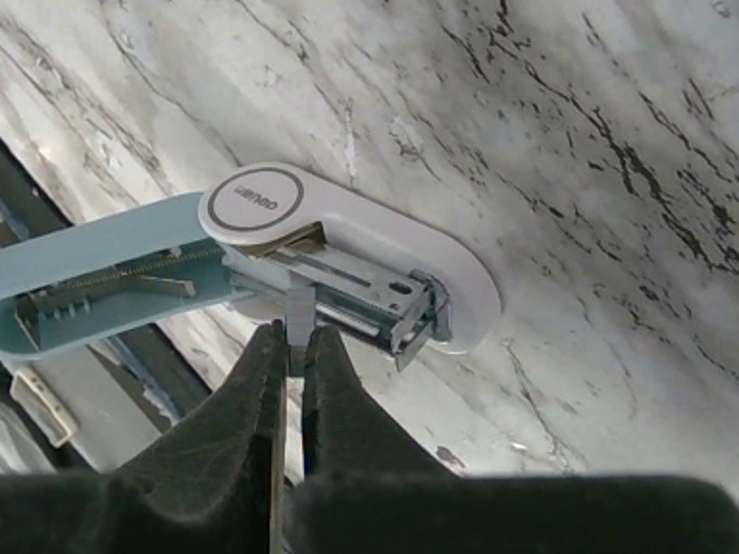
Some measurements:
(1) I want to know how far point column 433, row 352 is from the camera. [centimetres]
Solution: 18.1
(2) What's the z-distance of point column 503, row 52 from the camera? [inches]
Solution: 4.4
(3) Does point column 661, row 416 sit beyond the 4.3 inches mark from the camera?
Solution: Yes
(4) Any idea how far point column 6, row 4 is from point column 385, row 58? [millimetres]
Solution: 153
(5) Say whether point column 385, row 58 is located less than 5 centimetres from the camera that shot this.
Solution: No
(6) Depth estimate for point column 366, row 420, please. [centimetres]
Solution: 9.5
